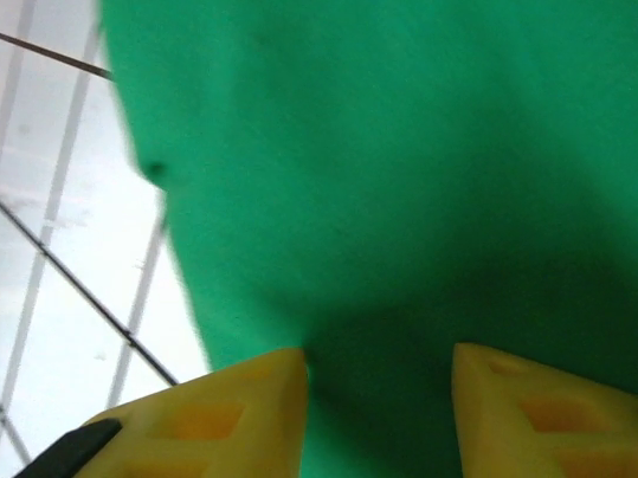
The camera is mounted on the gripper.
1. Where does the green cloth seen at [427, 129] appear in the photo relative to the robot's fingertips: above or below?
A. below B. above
B
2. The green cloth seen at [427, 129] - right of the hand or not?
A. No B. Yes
B
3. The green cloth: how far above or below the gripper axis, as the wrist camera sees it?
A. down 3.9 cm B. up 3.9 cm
B
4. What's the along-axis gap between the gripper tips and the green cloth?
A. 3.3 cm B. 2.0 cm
A
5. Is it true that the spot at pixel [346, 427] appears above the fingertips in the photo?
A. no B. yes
A
